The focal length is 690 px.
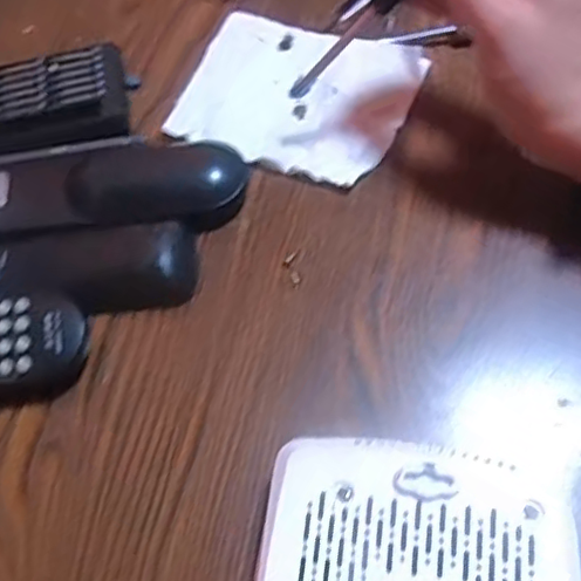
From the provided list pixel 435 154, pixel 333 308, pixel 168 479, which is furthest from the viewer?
pixel 435 154

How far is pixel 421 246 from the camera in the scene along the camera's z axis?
0.375 m

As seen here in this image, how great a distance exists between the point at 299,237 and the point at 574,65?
0.499 ft

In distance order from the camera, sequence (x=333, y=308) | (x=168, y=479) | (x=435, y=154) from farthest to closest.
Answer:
(x=435, y=154) → (x=333, y=308) → (x=168, y=479)

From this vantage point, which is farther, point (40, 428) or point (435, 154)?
point (435, 154)

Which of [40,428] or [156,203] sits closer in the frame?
[40,428]

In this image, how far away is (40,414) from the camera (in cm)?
34.0

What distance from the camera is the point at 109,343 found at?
358 mm

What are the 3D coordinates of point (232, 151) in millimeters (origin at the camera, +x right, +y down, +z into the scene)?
(-32, -75, 399)

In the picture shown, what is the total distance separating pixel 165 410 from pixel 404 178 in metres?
0.183

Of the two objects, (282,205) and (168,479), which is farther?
(282,205)

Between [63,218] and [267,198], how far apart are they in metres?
0.110

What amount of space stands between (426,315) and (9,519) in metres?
0.228

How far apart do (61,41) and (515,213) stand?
0.995 feet

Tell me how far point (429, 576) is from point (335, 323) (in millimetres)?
138

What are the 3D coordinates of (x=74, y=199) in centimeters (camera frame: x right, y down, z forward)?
(-11.5, -4.7, 37.7)

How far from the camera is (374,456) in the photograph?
0.948 feet

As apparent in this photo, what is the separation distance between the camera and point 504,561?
25.9 centimetres

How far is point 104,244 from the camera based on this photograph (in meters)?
0.361

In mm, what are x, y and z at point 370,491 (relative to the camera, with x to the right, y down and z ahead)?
(34, 84, 279)

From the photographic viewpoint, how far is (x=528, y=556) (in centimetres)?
25.9

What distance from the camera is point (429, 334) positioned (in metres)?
0.350

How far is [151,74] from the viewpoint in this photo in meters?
0.441
